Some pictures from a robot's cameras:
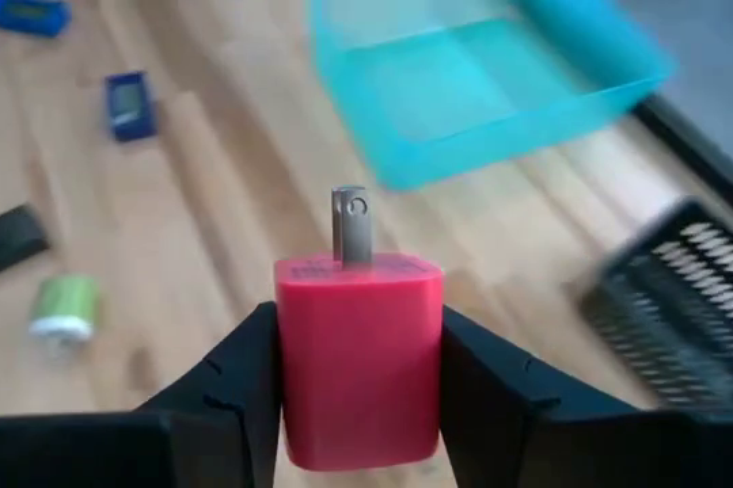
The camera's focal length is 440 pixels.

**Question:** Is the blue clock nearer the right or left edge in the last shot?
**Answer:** Left

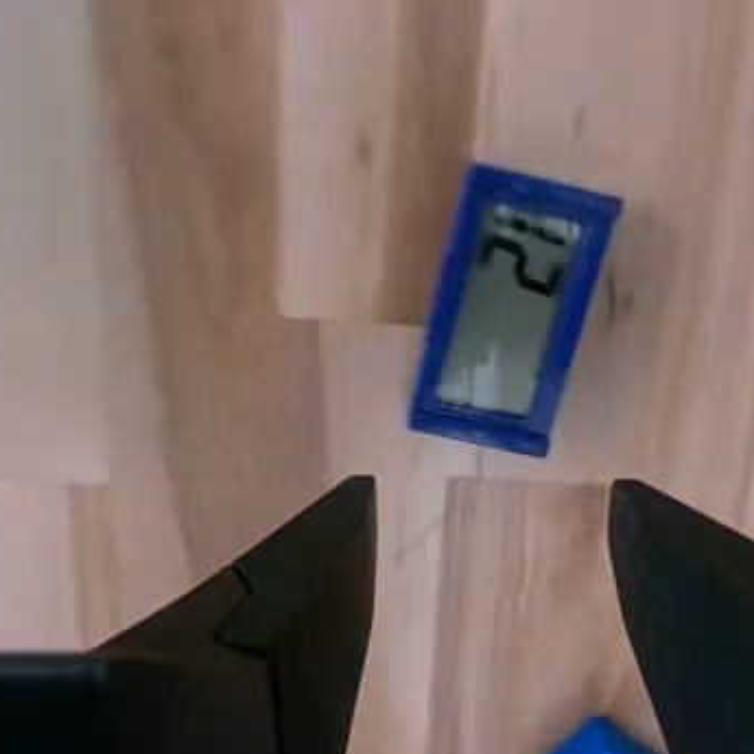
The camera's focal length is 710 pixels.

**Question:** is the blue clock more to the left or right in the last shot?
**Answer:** Right

